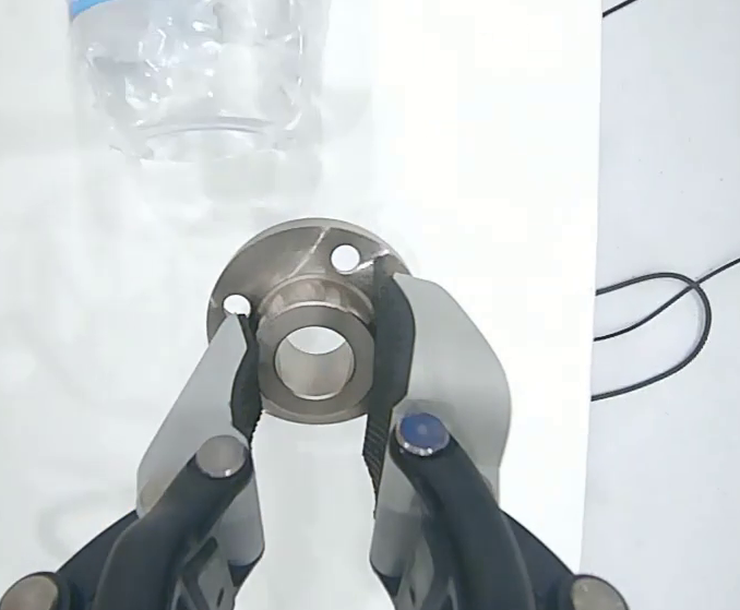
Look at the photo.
Can you tell how far point [326, 467] is from the camera in mm?
Answer:
It's roughly 198 mm from the lens.
What distance is point [725, 552] from the camera at in mm?
Answer:
Looks like 804 mm.
What's the z-distance of point [461, 226] from the camera in mm?
Answer:
Depth: 194 mm.
how far apart point [276, 208] and point [461, 226]
[mm]
Answer:
Best guess: 67 mm.
is the camera less than 100 mm away from point [463, 190]
(Y/N)
Answer:
N
How far is point [141, 411] from where the picture was taken in mm?
Answer:
Somewhere near 196 mm.
Estimate the camera's range to point [276, 208]. [mm]
Answer:
190 mm from the camera.
Estimate how far from the lens point [18, 350] is. [mm]
Answer:
I'd estimate 189 mm.
